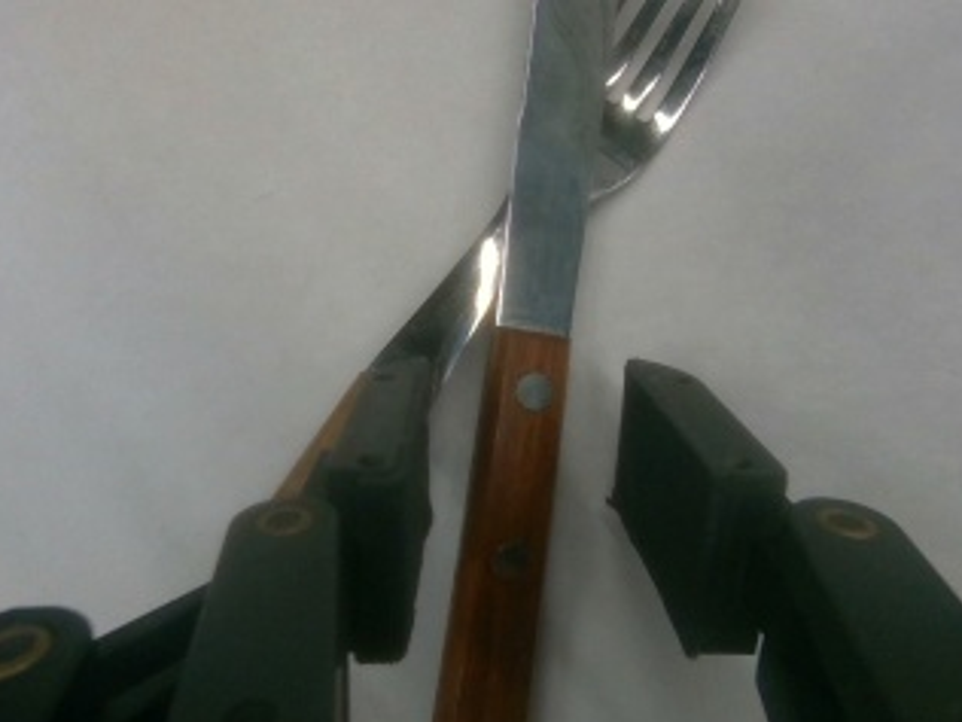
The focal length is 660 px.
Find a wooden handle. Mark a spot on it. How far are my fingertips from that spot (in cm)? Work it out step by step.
Where the fingertips would meet: pixel (517, 416), depth ~ 11.2 cm
Wooden handle: pixel (491, 644), depth ~ 10.5 cm
Ahead = object depth - fingertip depth = 10.5 - 11.2 = -0.7 cm
Right of the fingertips ~ -0.5 cm
Down from the fingertips ~ 3.6 cm
Distance = sqrt(ahead**2 + right**2 + down**2) = sqrt((-0.7)**2 + (-0.5)**2 + 3.6**2) = 3.7 cm
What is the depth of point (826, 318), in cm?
11.5
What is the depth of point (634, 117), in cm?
11.8
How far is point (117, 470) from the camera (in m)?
0.125
